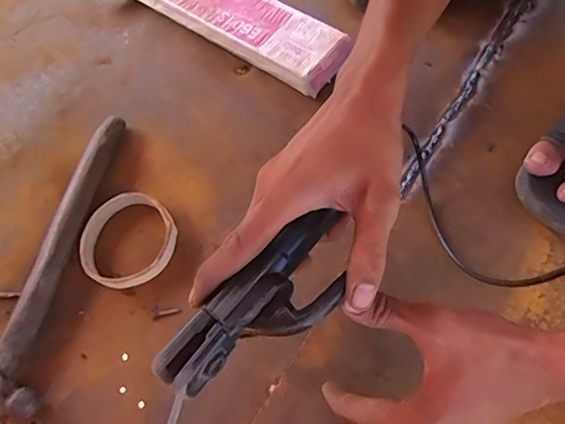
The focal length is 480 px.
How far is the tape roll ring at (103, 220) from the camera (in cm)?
45.6
